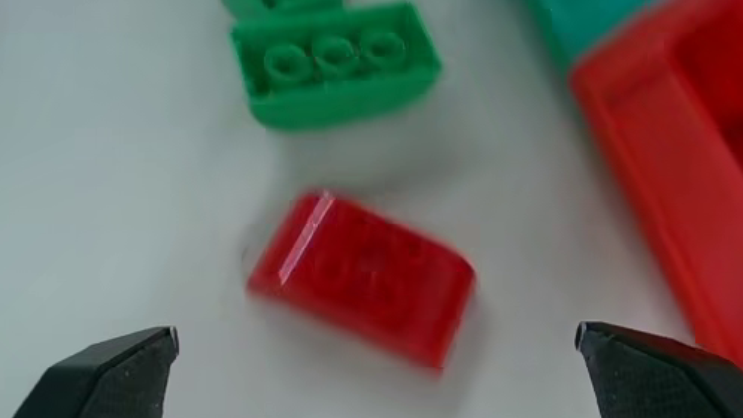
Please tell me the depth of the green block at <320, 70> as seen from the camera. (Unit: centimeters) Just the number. 18.0
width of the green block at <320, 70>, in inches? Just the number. 1.3
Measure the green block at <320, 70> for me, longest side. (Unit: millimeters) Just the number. 61
